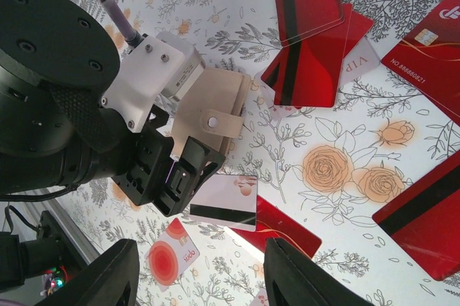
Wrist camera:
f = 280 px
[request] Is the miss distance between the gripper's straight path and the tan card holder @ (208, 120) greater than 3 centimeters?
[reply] No.
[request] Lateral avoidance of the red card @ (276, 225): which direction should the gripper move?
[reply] Left.
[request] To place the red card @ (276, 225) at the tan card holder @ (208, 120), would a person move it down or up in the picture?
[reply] Up.
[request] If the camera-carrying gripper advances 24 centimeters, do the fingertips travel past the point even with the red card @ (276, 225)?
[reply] Yes.
